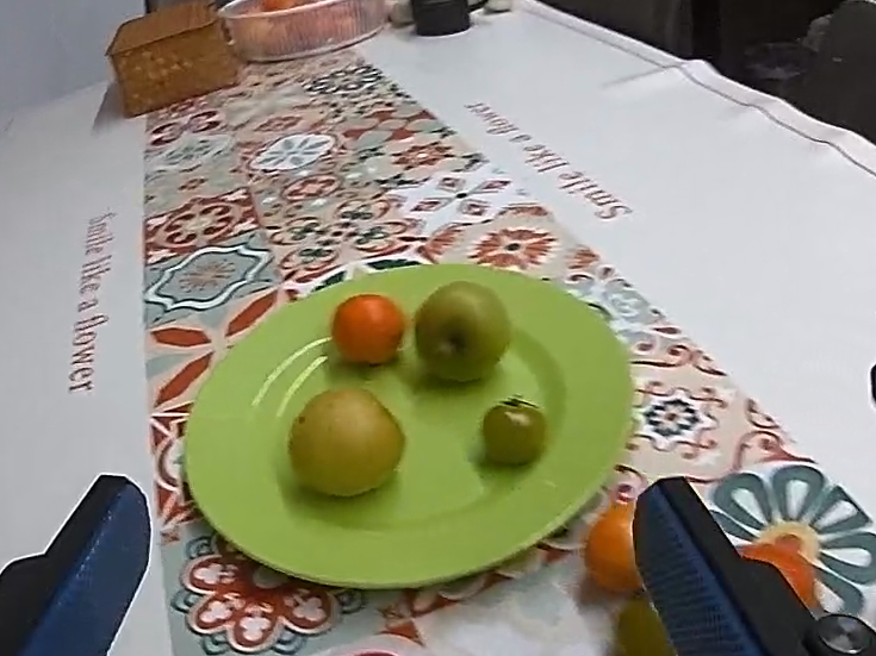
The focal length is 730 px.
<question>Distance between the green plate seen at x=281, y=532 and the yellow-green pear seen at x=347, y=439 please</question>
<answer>approx. 5.1 centimeters</answer>
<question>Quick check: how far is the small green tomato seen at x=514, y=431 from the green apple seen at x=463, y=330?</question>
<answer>approx. 6.2 centimeters</answer>
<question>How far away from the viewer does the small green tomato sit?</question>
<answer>approx. 31.3 centimeters</answer>
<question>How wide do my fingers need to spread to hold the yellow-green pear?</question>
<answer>approx. 5.0 centimeters</answer>
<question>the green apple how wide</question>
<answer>approx. 4.8 centimeters</answer>
